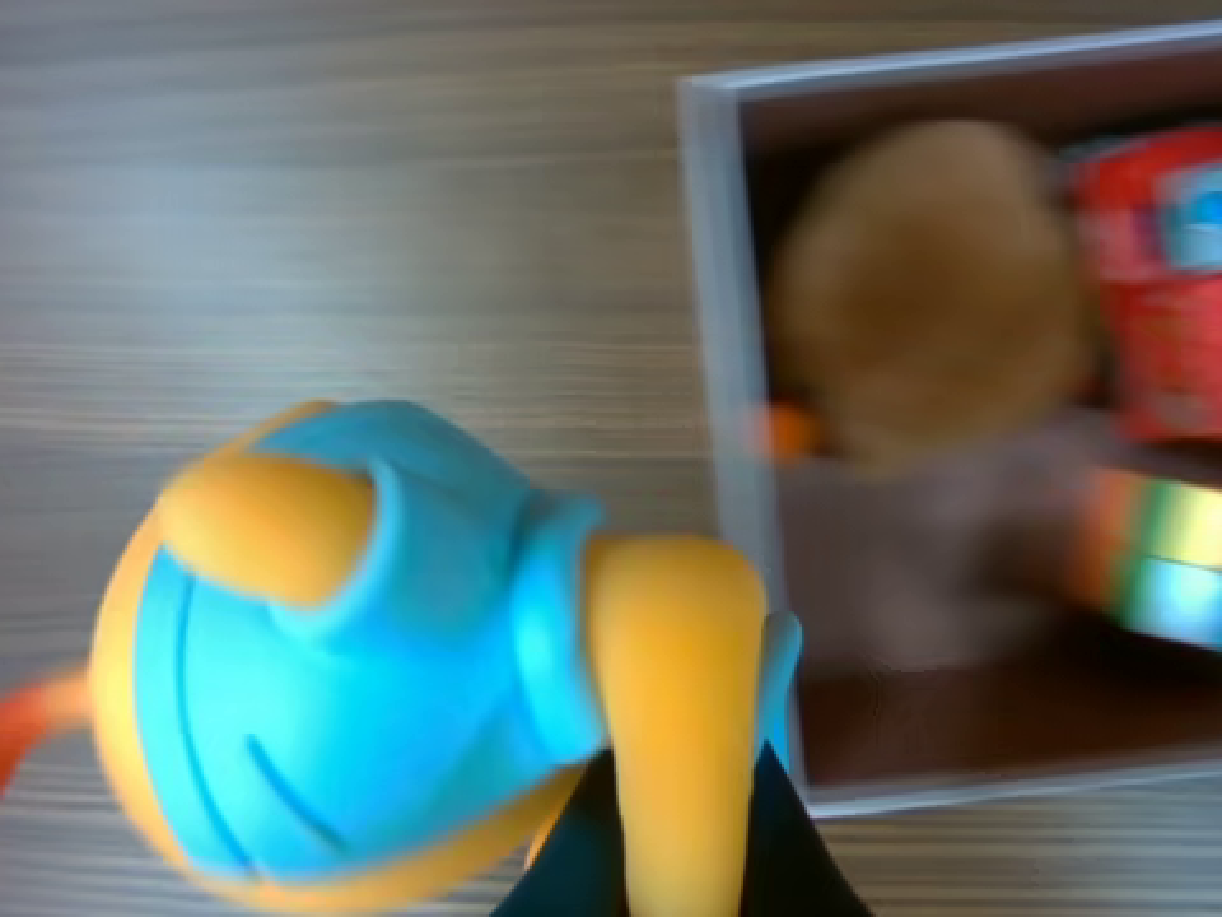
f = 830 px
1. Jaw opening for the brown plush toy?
9.2 cm
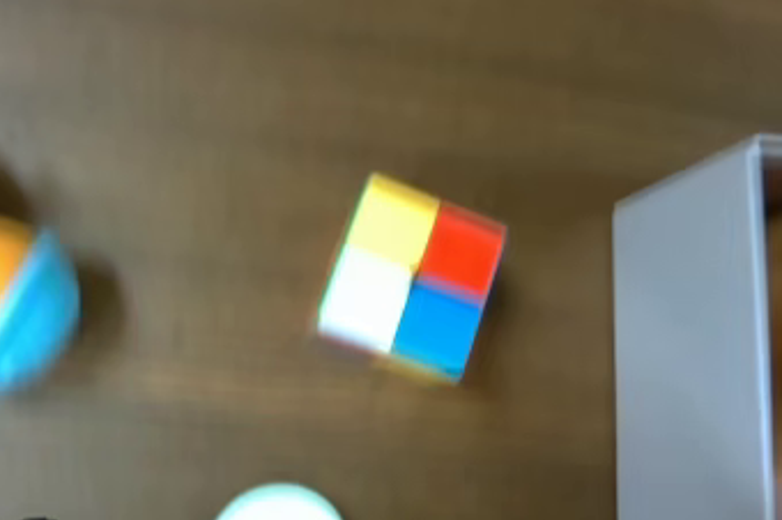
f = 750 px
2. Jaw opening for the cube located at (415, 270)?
4.9 cm
